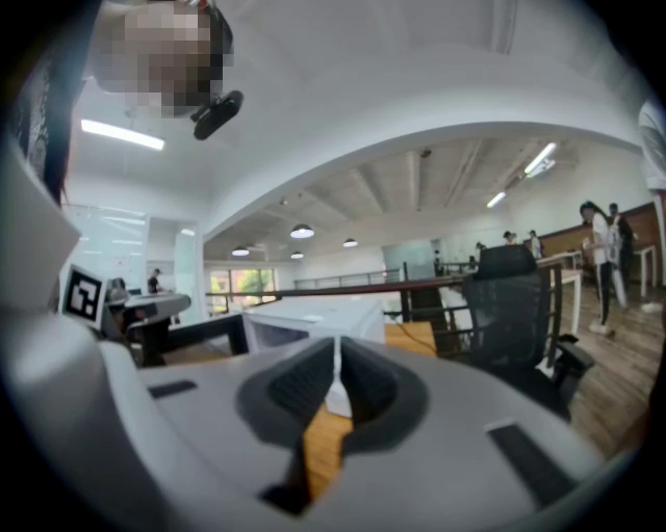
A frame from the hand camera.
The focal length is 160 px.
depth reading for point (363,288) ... 1.22 m
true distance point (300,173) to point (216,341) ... 1.58 m
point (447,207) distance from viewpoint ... 4.45 m
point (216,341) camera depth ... 0.40 m
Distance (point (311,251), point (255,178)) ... 4.06 m
